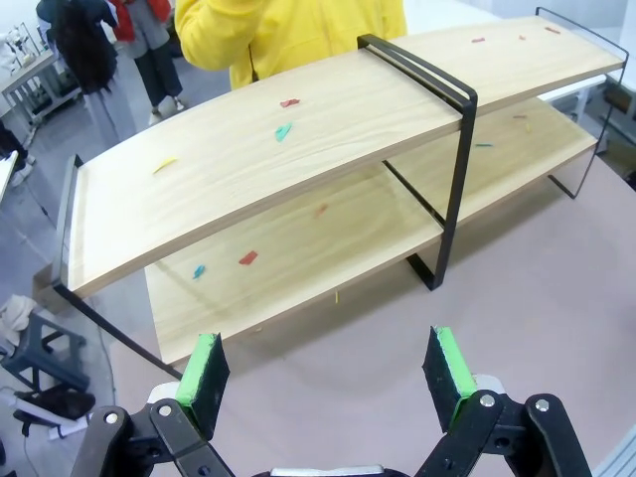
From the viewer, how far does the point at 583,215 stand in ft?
2.024

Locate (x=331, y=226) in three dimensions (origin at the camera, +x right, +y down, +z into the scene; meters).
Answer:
(0.016, -0.025, 0.491)

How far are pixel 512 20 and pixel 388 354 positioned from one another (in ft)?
1.944

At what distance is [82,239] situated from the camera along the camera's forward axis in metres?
0.293

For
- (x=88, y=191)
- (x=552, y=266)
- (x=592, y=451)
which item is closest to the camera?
(x=88, y=191)

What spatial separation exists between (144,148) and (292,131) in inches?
6.73

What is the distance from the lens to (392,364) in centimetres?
52.2

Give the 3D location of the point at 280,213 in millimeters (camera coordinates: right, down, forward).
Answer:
(-56, -45, 518)

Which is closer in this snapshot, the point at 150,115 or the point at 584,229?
the point at 584,229

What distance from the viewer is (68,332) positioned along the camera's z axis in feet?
4.930

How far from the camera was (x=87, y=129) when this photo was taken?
300.9 centimetres

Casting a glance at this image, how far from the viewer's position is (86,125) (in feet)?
10.117

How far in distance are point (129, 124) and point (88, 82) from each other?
51.9 cm

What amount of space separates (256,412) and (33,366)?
1.394 meters

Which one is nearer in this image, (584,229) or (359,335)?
(359,335)

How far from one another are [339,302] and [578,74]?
50.9 centimetres

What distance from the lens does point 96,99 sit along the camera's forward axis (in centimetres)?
200.8

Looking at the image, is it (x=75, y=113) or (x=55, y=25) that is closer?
(x=55, y=25)

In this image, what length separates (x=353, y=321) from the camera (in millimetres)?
574

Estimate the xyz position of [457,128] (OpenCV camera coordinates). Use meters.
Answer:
(0.133, -0.112, 0.321)

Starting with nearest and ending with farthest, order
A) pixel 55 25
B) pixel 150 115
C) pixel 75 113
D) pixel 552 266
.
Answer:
pixel 552 266
pixel 55 25
pixel 150 115
pixel 75 113

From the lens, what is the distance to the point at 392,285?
600mm

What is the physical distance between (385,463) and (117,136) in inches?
104.64
